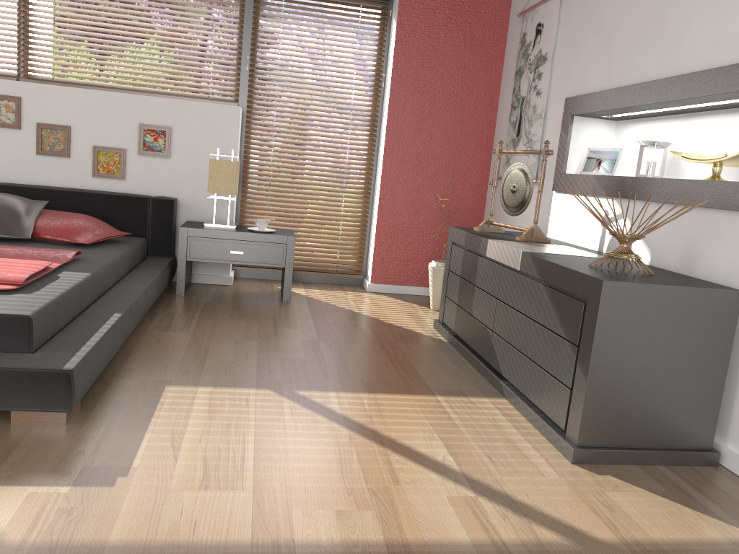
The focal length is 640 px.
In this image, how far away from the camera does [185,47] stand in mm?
4344

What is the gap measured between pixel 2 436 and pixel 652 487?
6.42 ft

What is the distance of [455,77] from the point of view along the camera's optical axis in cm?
451

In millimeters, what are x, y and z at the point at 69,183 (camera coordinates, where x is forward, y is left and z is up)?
(4128, 1934, 603)

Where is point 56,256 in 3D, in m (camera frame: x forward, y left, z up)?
(2.94, 1.44, 0.09)

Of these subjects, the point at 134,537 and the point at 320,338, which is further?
the point at 320,338

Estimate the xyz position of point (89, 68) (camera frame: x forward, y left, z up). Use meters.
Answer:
(4.27, 1.87, 1.39)

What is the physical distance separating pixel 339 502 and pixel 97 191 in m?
3.05

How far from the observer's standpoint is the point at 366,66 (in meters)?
4.56

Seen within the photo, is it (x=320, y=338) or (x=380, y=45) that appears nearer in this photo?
(x=320, y=338)

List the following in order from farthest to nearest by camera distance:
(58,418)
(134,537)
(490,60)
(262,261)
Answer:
(490,60) → (262,261) → (58,418) → (134,537)

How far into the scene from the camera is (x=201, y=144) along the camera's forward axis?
4.22 metres

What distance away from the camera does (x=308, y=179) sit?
4.64 meters

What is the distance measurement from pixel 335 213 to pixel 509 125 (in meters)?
1.38

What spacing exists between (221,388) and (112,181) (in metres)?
2.31

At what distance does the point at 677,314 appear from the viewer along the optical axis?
6.78ft

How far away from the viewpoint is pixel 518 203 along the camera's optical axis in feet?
10.7

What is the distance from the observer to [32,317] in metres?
2.06

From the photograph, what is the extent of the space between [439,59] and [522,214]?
50.8 inches

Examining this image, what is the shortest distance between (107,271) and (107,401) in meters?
0.99

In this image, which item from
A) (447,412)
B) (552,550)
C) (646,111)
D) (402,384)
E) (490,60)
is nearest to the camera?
(552,550)

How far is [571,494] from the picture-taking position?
6.14 ft
